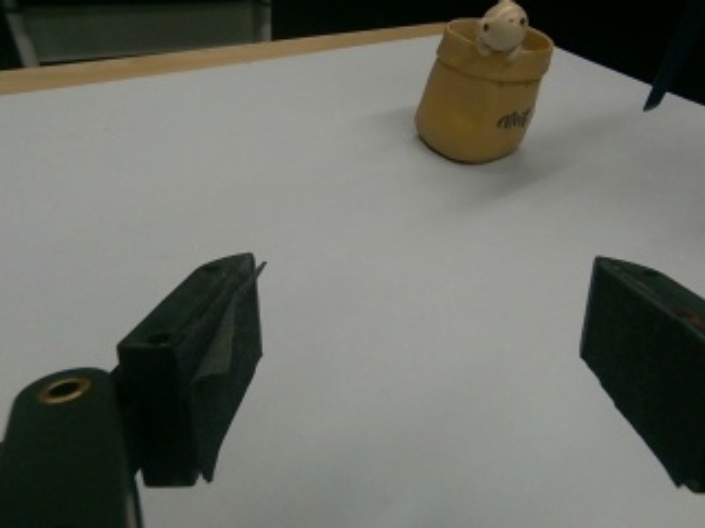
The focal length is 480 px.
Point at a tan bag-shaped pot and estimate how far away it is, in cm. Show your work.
Location: (479, 93)
Endpoints: (430, 73), (532, 107)
Apparent size = sqrt((532 - 430)^2 + (107 - 73)^2) = 108 px
Physical size: about 7.4 cm
Distance from the camera = focal length * physical size / apparent size = 480 * 7.4 / 108 = 32.9 cm
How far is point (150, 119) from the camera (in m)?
0.329
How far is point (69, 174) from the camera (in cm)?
27.1
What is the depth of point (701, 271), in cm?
28.2
